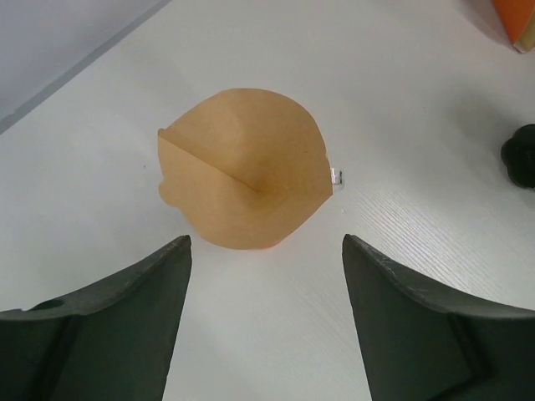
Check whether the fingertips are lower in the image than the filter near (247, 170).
yes
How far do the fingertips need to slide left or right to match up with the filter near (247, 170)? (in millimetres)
17 millimetres left
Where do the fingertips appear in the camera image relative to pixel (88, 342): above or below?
above
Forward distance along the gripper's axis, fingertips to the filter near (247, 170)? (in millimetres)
113 millimetres
